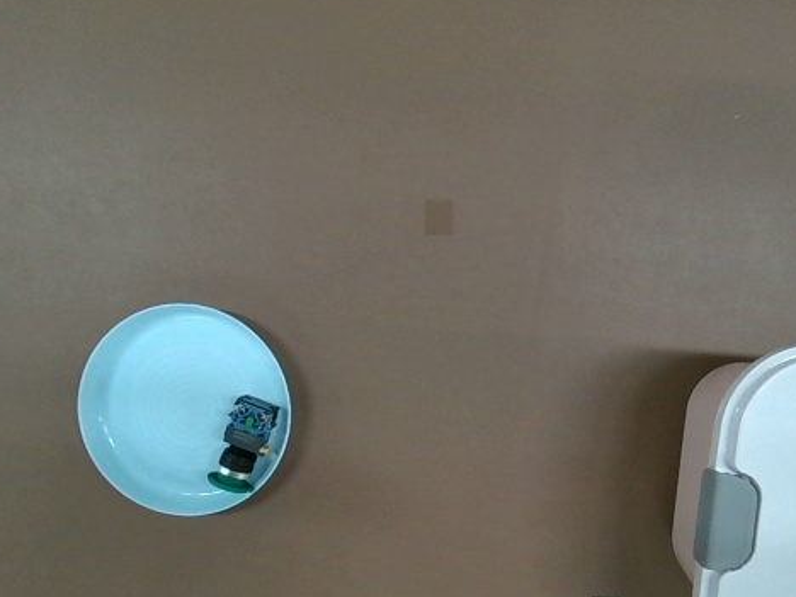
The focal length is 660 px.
### Please work out how wide the light blue plate is. A rough figure will do. Spell it out.
seven inches

### What depth does the camera see the light blue plate at? A rough figure will do. Spell it out.
twenty-three inches

